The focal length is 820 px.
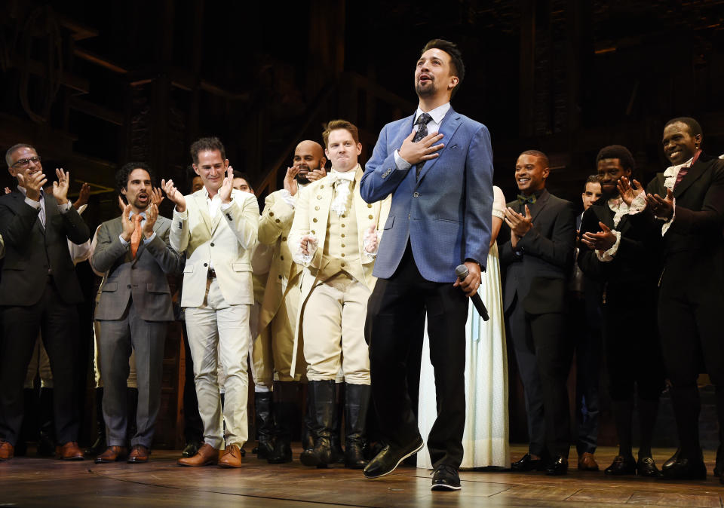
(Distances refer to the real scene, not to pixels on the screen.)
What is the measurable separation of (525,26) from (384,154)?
7.02 metres

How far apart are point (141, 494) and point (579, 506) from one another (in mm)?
1499

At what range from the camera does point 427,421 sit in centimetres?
444

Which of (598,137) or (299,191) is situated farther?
(598,137)

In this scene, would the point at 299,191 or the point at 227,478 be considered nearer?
the point at 227,478

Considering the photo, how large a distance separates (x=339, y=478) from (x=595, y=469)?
1.81 meters

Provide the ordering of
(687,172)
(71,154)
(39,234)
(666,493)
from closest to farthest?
(666,493) → (687,172) → (39,234) → (71,154)

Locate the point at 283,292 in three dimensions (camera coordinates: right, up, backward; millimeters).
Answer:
(-463, -226, -4871)

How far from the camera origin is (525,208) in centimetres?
463

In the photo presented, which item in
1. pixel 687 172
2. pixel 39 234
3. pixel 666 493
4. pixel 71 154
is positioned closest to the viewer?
pixel 666 493

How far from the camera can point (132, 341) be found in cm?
482

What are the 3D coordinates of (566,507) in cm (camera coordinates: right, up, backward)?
(66, -82, -264)

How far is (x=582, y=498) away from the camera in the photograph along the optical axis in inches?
116

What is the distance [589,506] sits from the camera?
8.83ft

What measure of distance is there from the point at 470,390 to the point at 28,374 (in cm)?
317

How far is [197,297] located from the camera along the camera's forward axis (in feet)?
14.8

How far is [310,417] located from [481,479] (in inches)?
48.8

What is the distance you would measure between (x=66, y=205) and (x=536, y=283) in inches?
111

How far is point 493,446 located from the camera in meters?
4.38

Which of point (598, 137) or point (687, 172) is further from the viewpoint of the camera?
point (598, 137)

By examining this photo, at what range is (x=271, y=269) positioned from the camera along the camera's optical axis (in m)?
4.99

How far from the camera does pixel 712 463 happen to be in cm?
539

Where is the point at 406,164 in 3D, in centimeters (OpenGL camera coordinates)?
(17, 34, -313)
